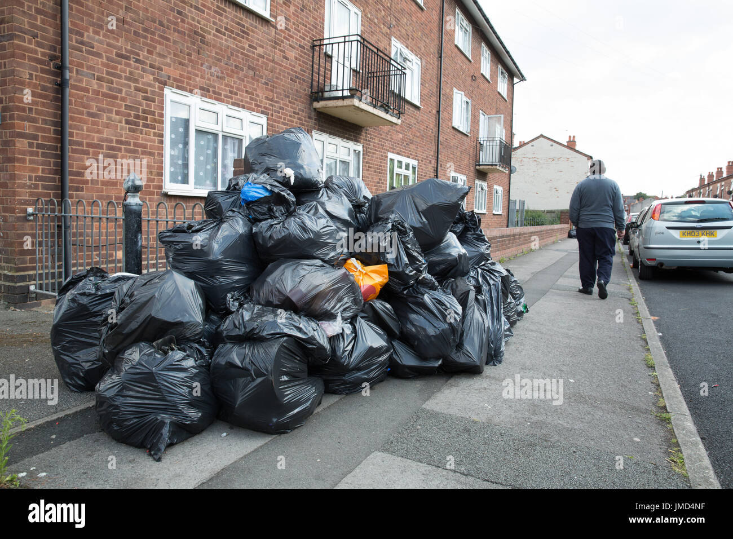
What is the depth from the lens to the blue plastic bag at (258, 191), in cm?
350.4
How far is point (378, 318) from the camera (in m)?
3.635
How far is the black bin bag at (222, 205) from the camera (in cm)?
381.6
